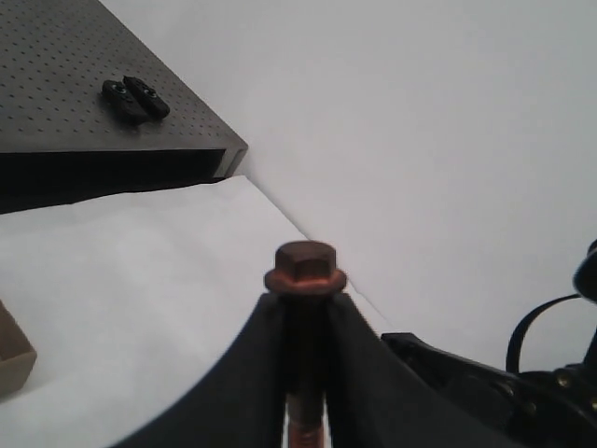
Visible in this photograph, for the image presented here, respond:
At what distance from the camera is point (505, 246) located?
2.091 feet

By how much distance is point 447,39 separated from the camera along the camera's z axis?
2.073 ft

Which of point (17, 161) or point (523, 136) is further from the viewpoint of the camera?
point (523, 136)

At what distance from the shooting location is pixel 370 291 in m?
0.760

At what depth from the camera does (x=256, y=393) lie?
0.239 feet

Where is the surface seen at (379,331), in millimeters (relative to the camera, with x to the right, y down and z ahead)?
(124, 199, 719)

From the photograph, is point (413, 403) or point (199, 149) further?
point (199, 149)

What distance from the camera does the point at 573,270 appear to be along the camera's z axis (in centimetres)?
59.9

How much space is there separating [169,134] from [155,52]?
0.965ft

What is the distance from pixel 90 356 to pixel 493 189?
526mm

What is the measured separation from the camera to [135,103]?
26.77 inches

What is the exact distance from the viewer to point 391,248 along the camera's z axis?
72.6 cm

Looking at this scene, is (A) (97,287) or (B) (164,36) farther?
(B) (164,36)

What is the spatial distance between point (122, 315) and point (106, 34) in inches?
23.46

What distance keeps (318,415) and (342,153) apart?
0.640 metres

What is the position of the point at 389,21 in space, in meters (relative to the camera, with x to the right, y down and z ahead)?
(0.130, -0.264, 0.668)

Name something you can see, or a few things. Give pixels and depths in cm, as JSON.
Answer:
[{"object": "copper-coloured bolt", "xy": [306, 271], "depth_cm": 11.1}]

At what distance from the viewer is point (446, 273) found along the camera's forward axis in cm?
68.8
